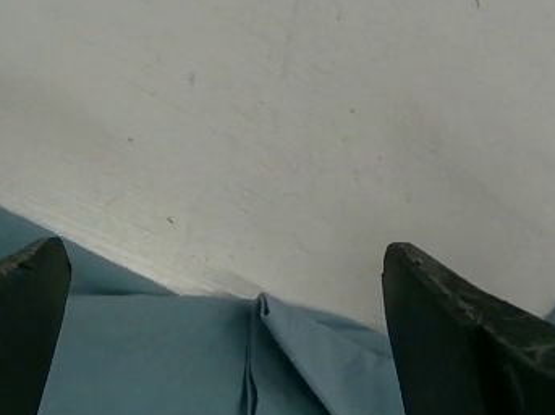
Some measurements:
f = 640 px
Measured from the camera, the farther of the point at 298,257 and the point at 538,399 is the point at 298,257.
Of the two, the point at 272,246 and the point at 101,357, the one nearest the camera is the point at 101,357.
Seen from the camera, the point at 298,356 lies at a depth of 0.327 m.
The distance between the lens and the point at 105,347 is 0.306 m.
From the viewpoint of this photo, the point at 112,39 is 0.332 m away.
